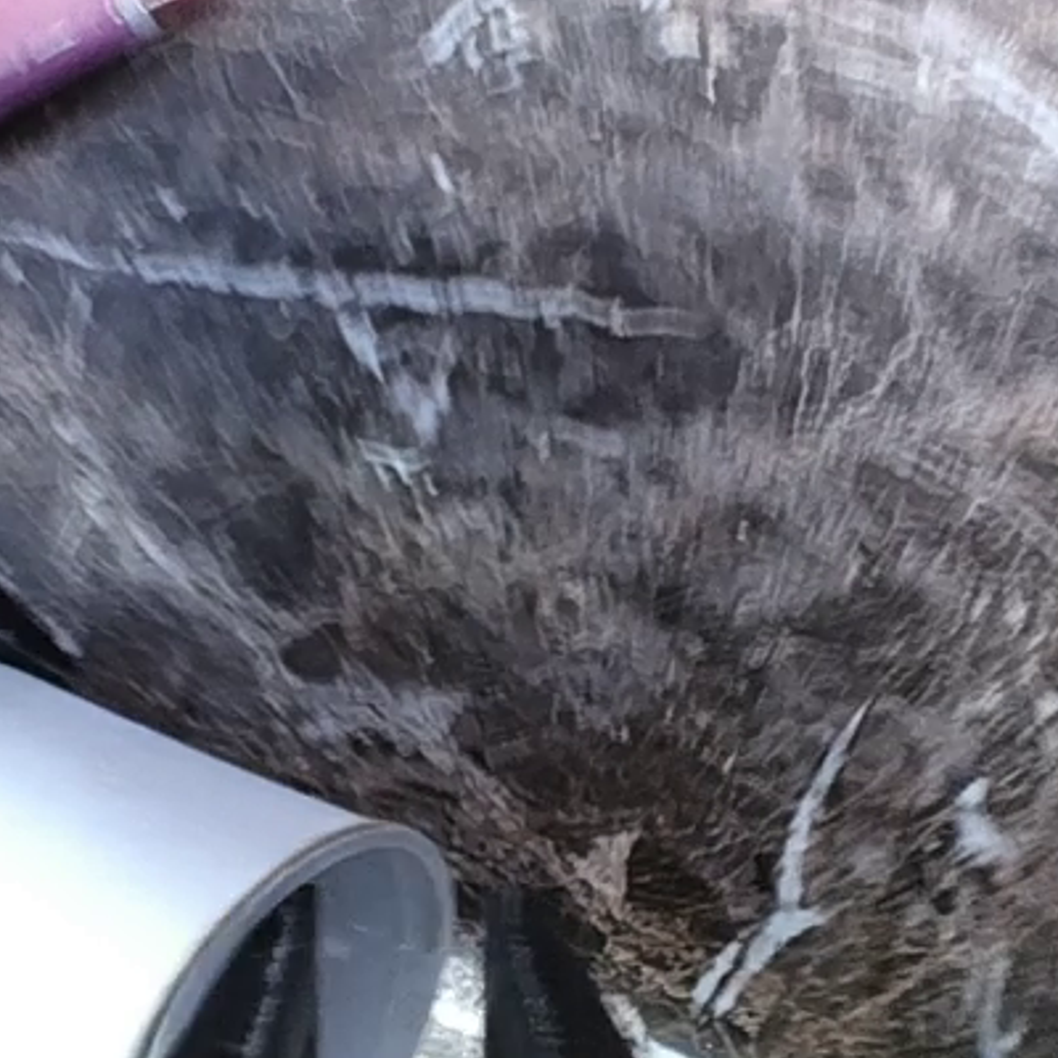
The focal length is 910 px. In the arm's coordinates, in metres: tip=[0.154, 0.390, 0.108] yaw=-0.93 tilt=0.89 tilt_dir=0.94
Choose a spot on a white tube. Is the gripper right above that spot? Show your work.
White tube: at (78, 868)
Spot straight below the gripper: (447, 906)
Offset right in the picture: about -0.027 m
Offset up in the picture: about 0.005 m
Picture right, in the arm's axes = (cos(yaw), sin(yaw)) = (cos(-0.93), sin(-0.93)) = (0.598, -0.802)
Picture up, in the arm's axes = (-sin(yaw), cos(yaw)) = (0.802, 0.598)
Move = offset right * picture right + offset up * picture up = -0.027 * (0.598, -0.802) + 0.005 * (0.802, 0.598) = (-0.012, 0.025) m
Goal = tip + move = (0.154, 0.390) + (-0.012, 0.025) = (0.142, 0.415) m
Distance to move = sqrt((-0.012)^2 + 0.025^2) = 0.028 m
Lined up (within 0.02 m)? 0.028 >= 0.02, so no
